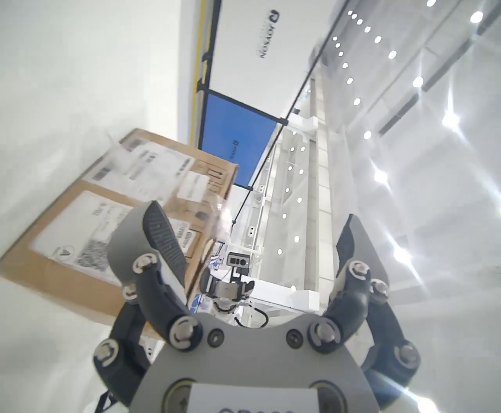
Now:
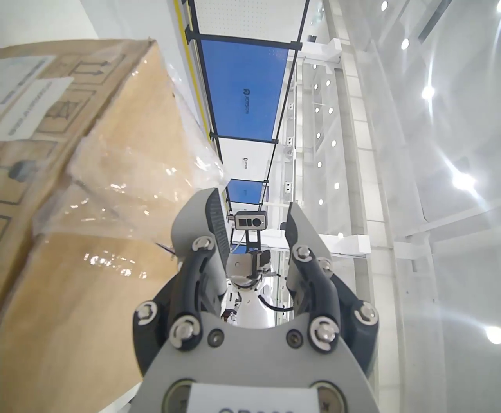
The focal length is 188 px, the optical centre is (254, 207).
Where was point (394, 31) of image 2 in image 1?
[361, 123]
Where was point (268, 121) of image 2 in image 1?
[248, 169]
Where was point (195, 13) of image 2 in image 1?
[210, 71]
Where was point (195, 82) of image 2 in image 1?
[193, 122]
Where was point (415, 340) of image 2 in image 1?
hidden
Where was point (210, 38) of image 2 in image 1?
[216, 95]
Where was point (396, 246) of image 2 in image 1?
hidden
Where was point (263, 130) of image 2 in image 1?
[242, 177]
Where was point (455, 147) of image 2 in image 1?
[397, 224]
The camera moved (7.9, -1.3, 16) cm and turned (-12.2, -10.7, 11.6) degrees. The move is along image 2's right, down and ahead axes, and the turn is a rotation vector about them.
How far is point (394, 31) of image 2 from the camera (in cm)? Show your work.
In image 1: (361, 123)
Lens distortion: too large to triangulate
Depth ≈ 373.3 cm
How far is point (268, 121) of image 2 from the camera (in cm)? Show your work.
In image 1: (248, 169)
Lens distortion: small
With the camera's turn undone = (248, 169) rotated by (12.2, 10.7, -11.6) degrees = (272, 123)
Shift in x = 272 − 268 = 4 px, too small to triangulate
Depth ≈ 294.8 cm
